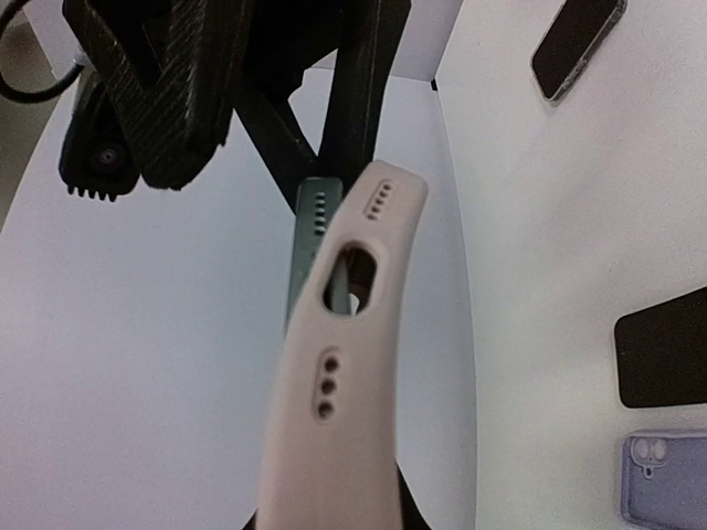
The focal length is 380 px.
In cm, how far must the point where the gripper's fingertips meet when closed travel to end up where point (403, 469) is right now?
46.5

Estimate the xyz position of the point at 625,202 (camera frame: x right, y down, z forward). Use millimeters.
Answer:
(229, -46, 243)

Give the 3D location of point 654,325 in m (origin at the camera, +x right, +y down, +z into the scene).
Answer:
(0.219, 0.047, 0.199)

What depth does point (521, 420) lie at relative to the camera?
37.0 centimetres

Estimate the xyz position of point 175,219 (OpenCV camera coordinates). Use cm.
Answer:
(-28.6, -6.8, 59.6)

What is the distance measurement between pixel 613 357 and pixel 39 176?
0.978 m

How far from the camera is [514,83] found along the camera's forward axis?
0.422m

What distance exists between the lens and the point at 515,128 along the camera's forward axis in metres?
0.428

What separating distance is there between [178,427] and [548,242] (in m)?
0.534

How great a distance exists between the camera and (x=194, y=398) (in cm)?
48.7

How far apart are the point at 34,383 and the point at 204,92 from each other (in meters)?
0.680

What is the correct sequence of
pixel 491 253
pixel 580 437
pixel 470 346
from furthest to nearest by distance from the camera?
pixel 470 346
pixel 491 253
pixel 580 437

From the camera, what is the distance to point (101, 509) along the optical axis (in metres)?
0.394

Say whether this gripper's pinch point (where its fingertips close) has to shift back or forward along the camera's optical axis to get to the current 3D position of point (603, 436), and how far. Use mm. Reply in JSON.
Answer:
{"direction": "forward", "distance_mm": 145}

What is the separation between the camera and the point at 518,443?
367 mm

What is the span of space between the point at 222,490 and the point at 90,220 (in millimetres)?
512

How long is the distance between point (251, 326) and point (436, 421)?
0.309 m

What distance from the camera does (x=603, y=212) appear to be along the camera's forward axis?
0.271 meters

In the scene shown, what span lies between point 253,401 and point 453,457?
11.95 inches

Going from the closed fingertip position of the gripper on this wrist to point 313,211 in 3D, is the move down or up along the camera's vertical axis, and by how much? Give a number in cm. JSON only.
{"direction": "up", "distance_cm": 6.3}

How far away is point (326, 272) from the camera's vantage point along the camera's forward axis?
66 mm

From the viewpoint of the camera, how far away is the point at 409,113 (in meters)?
0.752

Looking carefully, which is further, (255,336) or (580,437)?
(255,336)

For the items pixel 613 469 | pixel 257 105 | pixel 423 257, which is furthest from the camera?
pixel 423 257

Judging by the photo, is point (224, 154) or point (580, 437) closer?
point (580, 437)

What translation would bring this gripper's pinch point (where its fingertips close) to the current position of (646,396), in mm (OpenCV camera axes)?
(218, 46, 102)

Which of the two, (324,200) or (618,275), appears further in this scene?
(618,275)
